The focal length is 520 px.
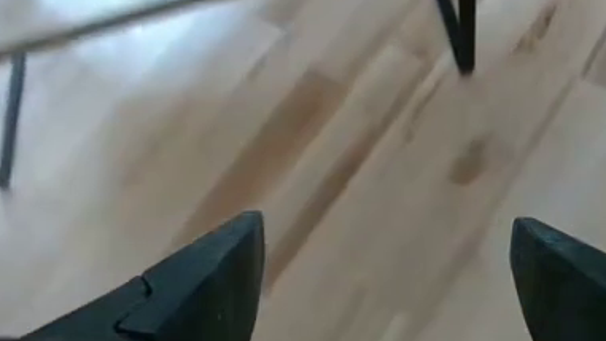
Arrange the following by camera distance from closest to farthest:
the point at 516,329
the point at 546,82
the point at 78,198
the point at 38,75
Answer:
the point at 516,329, the point at 546,82, the point at 78,198, the point at 38,75

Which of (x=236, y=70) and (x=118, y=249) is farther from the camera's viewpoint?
(x=236, y=70)

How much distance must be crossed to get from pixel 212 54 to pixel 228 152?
0.098 meters

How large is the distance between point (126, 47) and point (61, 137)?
0.327ft

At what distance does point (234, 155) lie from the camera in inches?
16.00

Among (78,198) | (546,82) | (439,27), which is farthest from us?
(78,198)

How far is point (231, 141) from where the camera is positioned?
1.354 ft

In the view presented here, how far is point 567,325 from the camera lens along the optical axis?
3.23 inches

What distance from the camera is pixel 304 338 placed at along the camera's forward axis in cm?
33.7

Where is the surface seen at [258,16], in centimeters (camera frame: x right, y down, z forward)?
(-3.8, -13.5, 45.4)

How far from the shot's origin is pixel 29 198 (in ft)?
1.476

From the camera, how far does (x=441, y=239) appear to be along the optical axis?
334 millimetres

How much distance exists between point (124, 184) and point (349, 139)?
185 mm

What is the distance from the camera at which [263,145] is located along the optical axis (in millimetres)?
402

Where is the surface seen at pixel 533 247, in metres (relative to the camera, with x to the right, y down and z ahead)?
(0.043, 0.014, 0.093)

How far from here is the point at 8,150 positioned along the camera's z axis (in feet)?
1.570

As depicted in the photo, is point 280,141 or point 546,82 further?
point 280,141

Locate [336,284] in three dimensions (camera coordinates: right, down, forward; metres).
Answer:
(0.023, 0.075, 0.344)

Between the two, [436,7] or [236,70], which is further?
[236,70]

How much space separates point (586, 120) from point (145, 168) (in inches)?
13.14

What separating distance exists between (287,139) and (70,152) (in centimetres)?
19.5

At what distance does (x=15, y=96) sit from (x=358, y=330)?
0.390 meters

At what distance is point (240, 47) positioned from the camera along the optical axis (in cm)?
44.7
